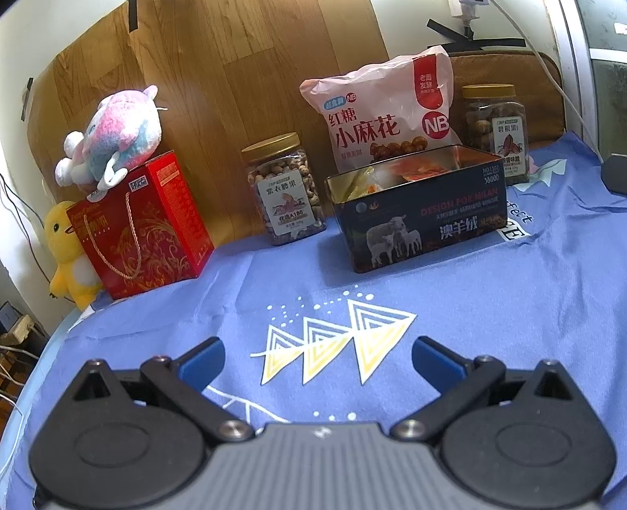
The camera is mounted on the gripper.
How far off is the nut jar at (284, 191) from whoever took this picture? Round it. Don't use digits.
forty-two centimetres

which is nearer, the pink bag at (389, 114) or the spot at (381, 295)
the spot at (381, 295)

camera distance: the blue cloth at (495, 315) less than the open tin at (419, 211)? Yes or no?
yes

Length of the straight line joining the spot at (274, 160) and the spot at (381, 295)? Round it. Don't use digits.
twenty-five centimetres

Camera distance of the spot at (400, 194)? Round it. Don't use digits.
twenty-nine centimetres

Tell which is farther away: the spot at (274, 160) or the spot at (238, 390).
the spot at (274, 160)

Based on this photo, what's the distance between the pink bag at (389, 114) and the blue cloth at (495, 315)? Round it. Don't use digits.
thirty-one centimetres

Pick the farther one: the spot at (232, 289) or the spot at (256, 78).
the spot at (256, 78)

